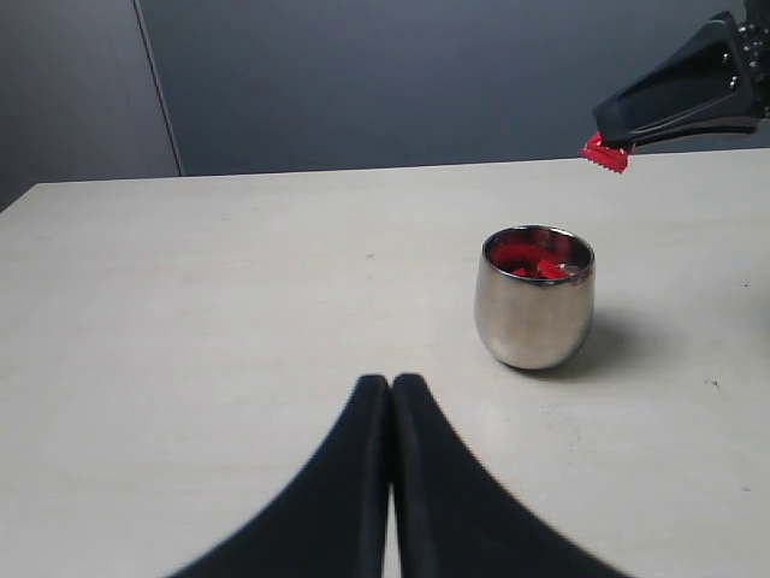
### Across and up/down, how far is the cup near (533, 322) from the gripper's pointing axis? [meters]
right: 0.094 m and down: 0.096 m

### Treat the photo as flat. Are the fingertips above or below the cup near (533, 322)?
below

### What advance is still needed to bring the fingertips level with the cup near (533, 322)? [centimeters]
23.9 cm

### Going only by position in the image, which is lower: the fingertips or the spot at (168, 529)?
the spot at (168, 529)

